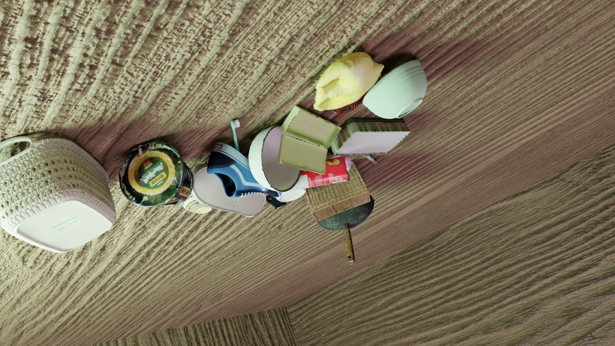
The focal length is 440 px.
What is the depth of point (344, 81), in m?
0.86
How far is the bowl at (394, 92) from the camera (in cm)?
96.7
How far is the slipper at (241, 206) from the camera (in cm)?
112.9
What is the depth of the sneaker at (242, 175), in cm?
105.5
